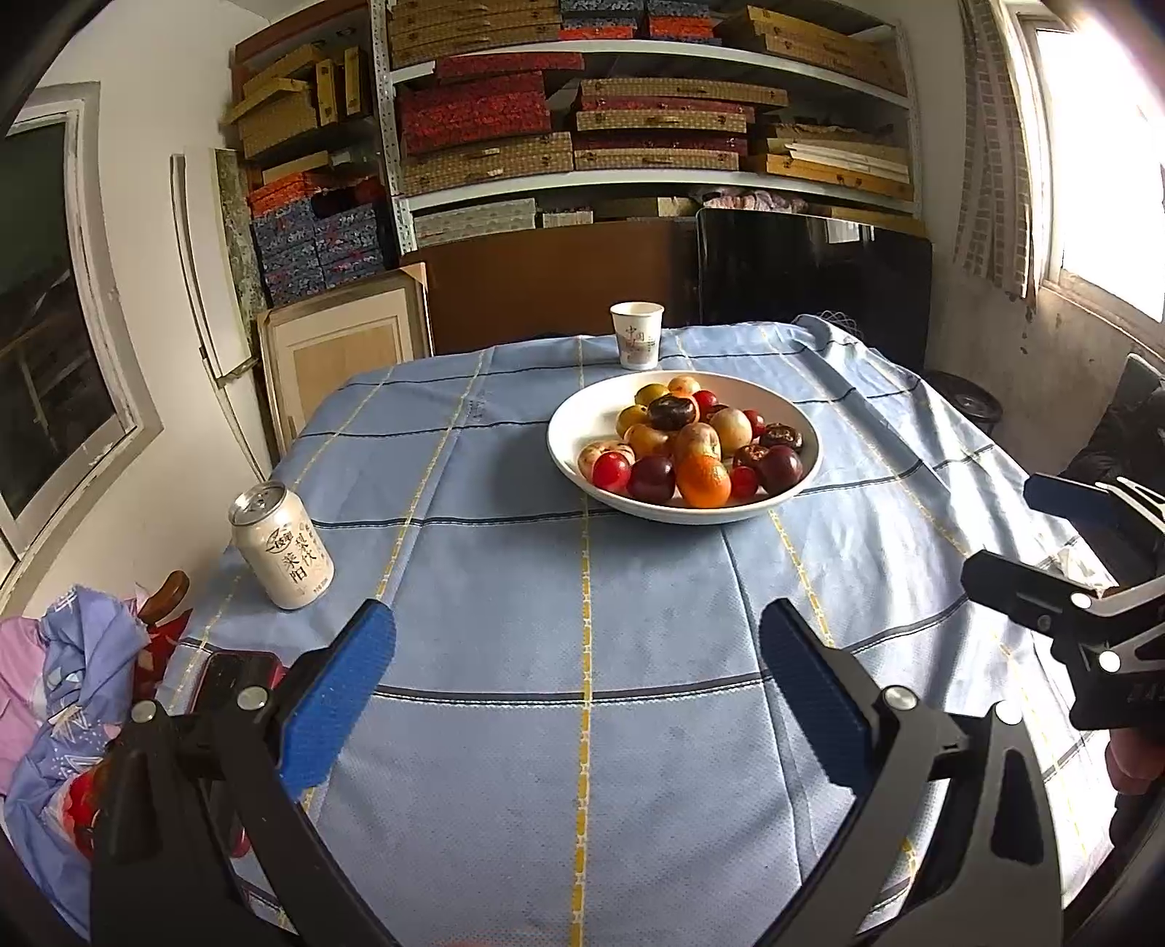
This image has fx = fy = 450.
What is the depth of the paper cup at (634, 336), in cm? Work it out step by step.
Real size ≈ 6.1 cm
Edge pixels: (615, 336), (660, 336)
Apparent size = 660 − 615 = 45 px
Distance = focal length × real size ÷ apparent size = 450 × 6.1 ÷ 45 = 61.0 cm
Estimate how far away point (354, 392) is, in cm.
62.7
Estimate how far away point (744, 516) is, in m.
0.31
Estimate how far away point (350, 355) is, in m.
1.28
